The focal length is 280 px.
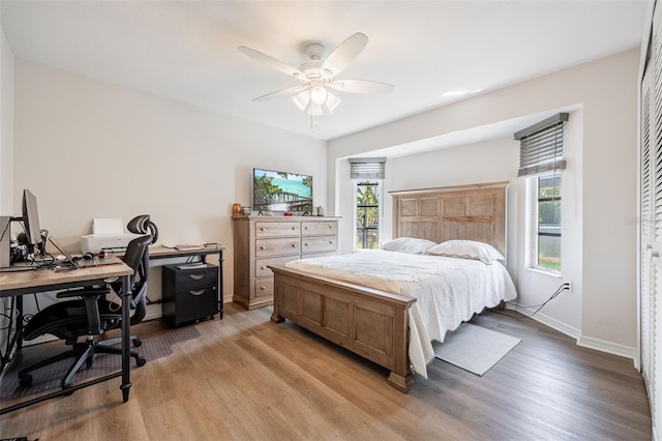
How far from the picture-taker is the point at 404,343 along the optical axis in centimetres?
203

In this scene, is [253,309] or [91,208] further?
[253,309]

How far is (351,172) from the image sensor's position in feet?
17.6

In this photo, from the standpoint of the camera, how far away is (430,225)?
178 inches

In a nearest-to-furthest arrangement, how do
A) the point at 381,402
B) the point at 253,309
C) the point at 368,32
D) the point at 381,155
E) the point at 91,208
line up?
the point at 381,402 < the point at 368,32 < the point at 91,208 < the point at 253,309 < the point at 381,155

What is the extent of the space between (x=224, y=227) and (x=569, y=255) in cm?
426

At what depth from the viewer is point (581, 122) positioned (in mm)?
2770

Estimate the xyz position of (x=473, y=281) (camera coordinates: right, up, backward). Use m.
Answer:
(1.49, -0.63, -2.95)

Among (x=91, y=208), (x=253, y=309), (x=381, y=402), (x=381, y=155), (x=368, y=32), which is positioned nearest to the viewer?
(x=381, y=402)

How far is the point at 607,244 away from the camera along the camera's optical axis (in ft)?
8.39

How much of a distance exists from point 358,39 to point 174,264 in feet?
10.3

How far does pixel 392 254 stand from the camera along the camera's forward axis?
4027 millimetres

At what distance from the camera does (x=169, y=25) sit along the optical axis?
218 centimetres

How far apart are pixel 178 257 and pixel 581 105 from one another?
461 cm

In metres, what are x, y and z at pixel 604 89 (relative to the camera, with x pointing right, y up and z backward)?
(2.51, 1.20, -2.58)

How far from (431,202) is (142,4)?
13.4 feet

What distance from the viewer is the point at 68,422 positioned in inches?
66.9

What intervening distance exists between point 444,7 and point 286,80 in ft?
5.38

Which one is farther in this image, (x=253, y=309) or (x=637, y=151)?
(x=253, y=309)

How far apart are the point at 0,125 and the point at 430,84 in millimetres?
3889

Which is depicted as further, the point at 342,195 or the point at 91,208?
the point at 342,195

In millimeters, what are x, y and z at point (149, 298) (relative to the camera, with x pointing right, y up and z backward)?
(-2208, -950, -3422)

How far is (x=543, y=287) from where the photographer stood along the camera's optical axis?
3.38 metres
